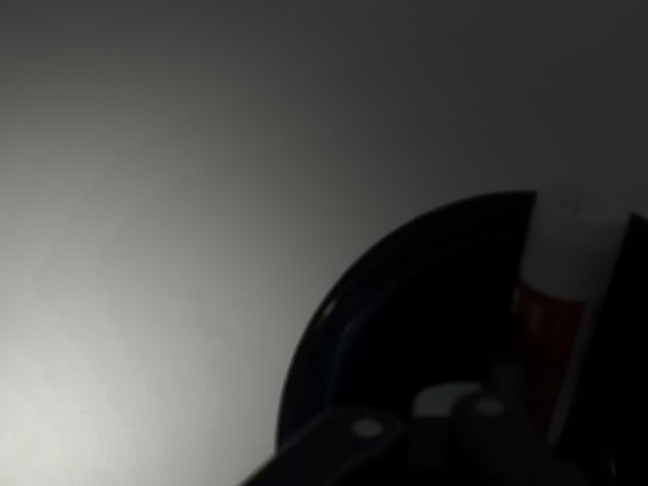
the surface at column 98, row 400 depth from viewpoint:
24.7 cm.
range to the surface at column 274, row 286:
26.0 cm.
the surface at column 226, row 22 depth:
29.7 cm.
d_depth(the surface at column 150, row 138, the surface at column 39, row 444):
3.8 cm.
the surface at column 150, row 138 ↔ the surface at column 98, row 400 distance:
8.6 cm.
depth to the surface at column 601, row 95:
28.8 cm.
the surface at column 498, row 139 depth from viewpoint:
28.1 cm.
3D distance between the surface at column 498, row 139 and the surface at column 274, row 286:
9.2 cm.
